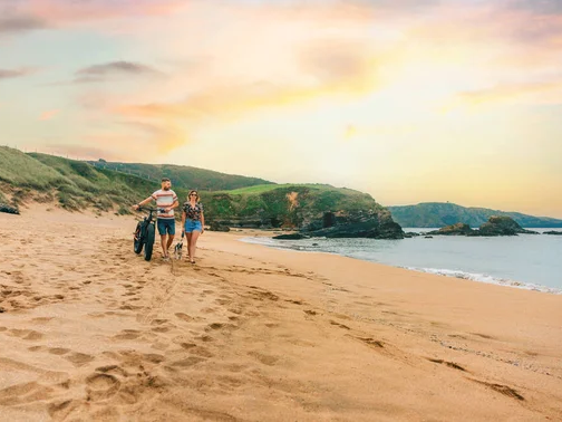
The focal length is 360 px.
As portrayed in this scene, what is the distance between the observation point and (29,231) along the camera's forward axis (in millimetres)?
13443

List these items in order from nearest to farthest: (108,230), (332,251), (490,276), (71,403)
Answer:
(71,403)
(490,276)
(108,230)
(332,251)

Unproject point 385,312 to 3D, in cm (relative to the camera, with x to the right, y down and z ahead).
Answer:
(202, 197, 717)

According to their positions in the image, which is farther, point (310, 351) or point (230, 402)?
point (310, 351)

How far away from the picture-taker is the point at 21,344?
337cm

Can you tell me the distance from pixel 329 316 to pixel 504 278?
12453mm

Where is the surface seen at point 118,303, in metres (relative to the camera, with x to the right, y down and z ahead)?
(-2.43, 1.38, 5.31)

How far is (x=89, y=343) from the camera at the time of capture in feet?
12.0

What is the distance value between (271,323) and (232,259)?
321 inches

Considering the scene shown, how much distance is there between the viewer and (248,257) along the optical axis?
14873mm

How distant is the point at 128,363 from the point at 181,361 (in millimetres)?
478

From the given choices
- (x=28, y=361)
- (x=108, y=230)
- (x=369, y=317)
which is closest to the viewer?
(x=28, y=361)

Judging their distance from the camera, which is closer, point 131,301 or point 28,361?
point 28,361

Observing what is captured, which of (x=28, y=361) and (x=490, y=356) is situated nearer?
(x=28, y=361)

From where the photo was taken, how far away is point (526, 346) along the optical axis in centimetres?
537

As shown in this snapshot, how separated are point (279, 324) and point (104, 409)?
2912 millimetres

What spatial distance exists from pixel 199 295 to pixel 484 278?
1206 cm

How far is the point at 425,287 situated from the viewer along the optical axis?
34.5 feet

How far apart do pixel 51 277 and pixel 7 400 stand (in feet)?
14.7

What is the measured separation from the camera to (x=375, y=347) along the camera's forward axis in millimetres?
4527

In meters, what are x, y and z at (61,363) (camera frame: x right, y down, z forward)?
(-1.93, 1.34, 3.10)

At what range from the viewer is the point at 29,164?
42.2 metres

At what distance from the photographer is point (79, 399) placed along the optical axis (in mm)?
2577
